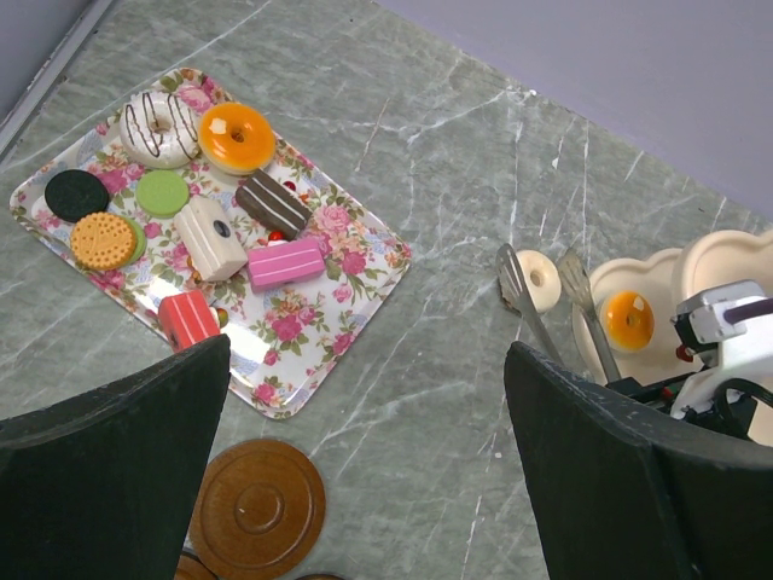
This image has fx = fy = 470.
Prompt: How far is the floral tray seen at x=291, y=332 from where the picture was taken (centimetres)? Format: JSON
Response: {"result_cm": 43.4}

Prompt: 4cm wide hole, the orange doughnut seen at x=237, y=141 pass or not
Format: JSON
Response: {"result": false}

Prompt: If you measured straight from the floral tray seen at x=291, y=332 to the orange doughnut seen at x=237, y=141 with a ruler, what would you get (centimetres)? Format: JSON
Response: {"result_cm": 18.9}

